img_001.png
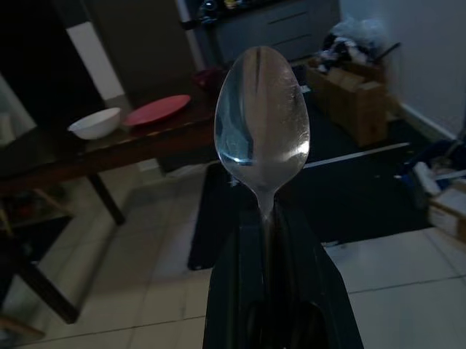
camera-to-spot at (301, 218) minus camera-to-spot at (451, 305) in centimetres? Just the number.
-72.8
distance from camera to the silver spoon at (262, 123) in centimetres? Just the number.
11.7
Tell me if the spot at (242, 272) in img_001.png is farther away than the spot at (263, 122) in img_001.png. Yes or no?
No.
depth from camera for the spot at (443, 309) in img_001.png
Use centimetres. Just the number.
81.5
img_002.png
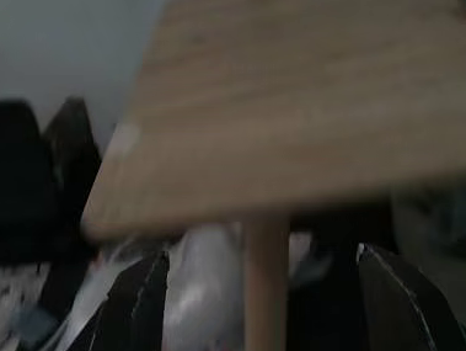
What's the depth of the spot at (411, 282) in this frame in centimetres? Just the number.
8.8
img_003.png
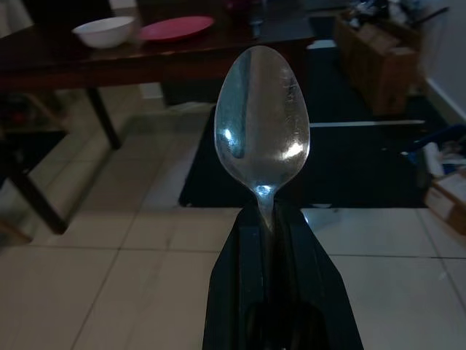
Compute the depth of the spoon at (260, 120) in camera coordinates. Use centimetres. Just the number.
11.5
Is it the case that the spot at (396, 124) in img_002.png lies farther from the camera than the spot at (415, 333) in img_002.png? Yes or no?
Yes.
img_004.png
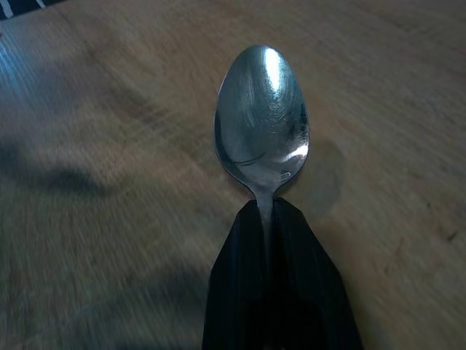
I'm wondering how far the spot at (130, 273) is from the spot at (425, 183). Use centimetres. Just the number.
11.5
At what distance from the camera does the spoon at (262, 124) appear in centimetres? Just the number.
12.1
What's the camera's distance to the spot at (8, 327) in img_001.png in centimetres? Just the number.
101.7
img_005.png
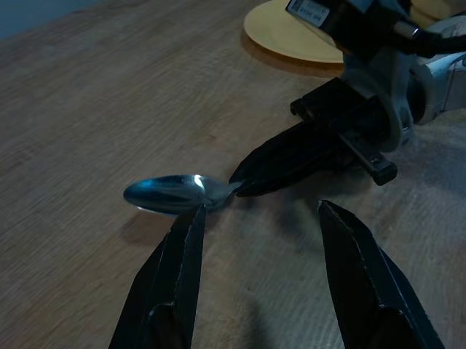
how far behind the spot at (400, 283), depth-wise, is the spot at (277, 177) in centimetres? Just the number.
13.7
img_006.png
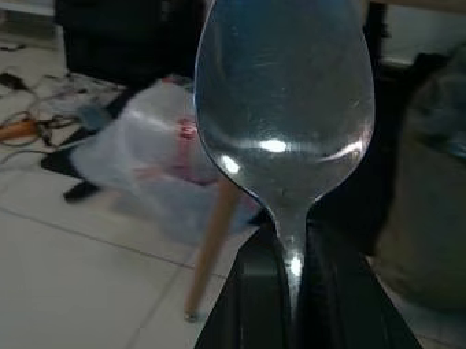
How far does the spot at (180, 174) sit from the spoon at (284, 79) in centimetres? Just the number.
109.7
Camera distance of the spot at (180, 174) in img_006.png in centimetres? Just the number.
120.9
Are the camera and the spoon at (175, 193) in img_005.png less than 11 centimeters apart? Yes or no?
No.
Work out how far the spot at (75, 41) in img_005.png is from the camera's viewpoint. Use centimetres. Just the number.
38.7
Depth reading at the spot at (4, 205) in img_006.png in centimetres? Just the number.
126.0
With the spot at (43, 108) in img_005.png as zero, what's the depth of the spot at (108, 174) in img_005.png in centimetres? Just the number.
-5.6
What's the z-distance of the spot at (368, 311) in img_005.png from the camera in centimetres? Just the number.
6.8
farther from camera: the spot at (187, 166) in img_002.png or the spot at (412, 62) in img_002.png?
spot at (412, 62) in img_002.png
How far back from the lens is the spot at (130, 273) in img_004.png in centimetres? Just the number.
10.3
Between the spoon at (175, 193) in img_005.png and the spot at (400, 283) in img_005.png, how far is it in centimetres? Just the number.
14.6
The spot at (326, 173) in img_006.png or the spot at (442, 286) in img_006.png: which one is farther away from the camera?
spot at (442, 286) in img_006.png
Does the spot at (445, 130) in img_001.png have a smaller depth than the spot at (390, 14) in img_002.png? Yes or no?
No.
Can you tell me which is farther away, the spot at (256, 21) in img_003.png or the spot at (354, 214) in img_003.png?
spot at (354, 214) in img_003.png
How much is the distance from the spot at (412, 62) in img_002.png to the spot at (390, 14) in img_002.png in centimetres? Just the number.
14.4
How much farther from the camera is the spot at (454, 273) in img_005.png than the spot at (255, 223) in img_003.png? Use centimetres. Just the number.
9.7
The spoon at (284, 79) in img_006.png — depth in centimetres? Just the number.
11.9
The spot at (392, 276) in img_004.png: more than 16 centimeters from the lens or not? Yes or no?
No.
